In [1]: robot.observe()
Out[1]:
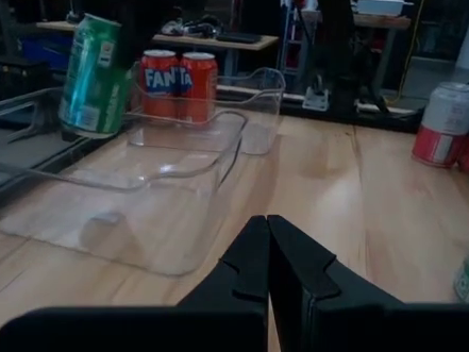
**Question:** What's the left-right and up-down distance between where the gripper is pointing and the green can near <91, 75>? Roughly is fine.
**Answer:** It needs 152 millimetres left and 29 millimetres up.

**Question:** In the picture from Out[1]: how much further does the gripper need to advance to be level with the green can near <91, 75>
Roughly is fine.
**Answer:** 263 millimetres from the fingertips.

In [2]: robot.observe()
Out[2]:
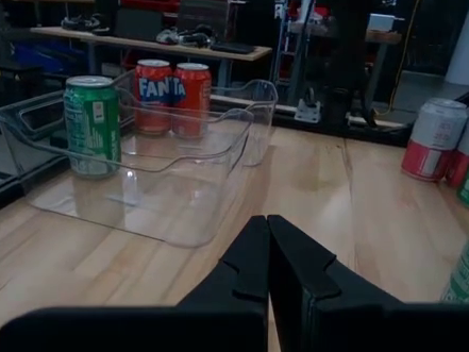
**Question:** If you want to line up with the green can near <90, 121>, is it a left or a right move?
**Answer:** From what I can see, left.

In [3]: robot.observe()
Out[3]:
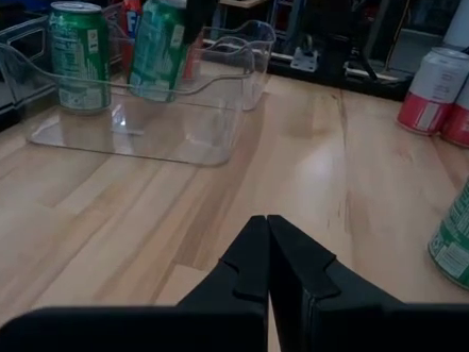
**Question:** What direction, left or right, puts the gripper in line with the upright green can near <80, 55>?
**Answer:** The answer is left.

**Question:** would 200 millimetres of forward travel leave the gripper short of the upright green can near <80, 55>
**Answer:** Yes

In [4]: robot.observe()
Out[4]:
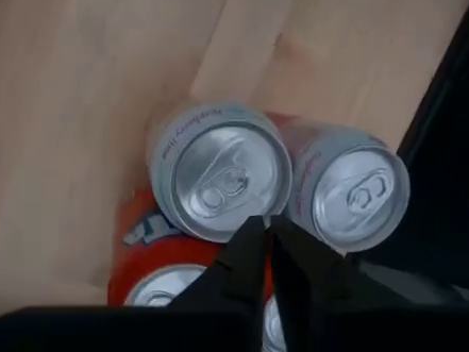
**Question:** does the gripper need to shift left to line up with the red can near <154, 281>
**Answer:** Yes

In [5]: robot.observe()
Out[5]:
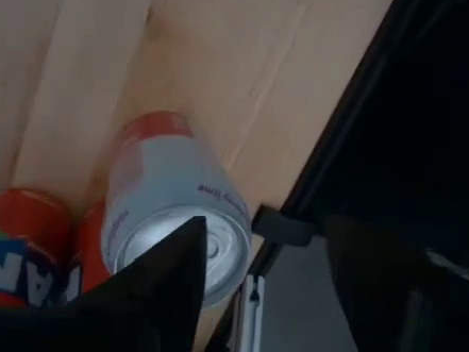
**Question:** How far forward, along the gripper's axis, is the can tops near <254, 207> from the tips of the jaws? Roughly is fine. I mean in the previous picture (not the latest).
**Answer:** I'd say 42 millimetres.

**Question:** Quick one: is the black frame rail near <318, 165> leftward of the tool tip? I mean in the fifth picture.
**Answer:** No

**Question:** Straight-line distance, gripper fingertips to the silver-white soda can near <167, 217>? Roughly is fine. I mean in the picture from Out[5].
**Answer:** 39 millimetres.

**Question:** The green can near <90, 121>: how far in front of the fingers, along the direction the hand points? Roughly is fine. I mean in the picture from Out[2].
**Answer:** The green can near <90, 121> is 314 millimetres ahead.

